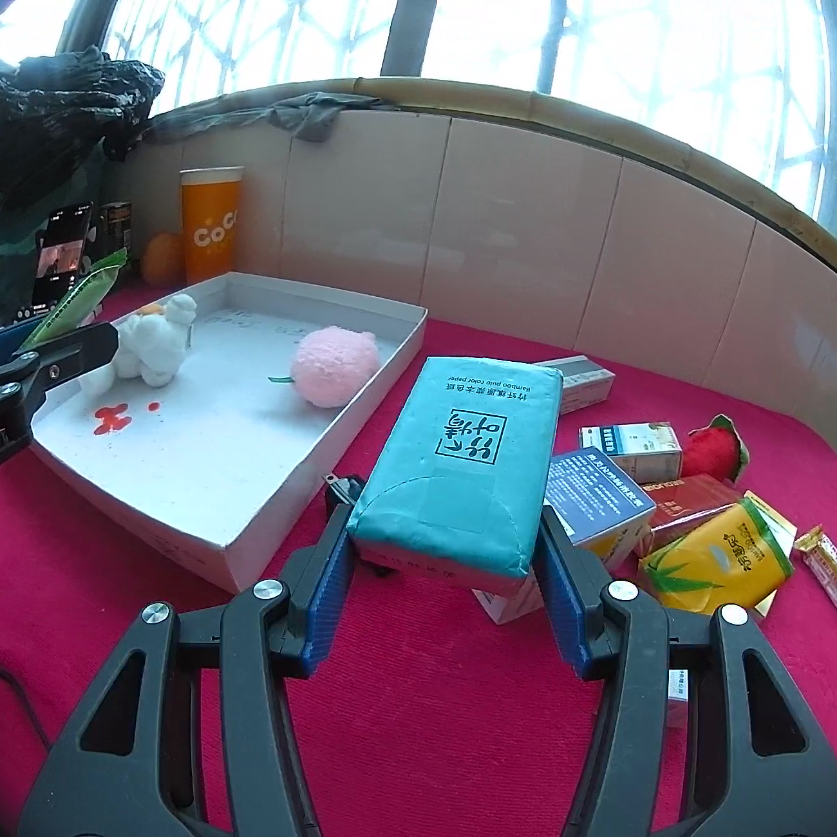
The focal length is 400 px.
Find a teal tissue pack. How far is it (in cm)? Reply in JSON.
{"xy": [452, 495], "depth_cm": 10.3}
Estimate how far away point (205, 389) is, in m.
0.262
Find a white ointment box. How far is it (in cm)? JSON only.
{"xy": [584, 382], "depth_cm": 31.8}
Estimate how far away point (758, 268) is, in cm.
35.9
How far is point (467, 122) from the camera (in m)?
0.346
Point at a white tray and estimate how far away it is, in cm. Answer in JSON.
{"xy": [209, 475], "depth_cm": 19.7}
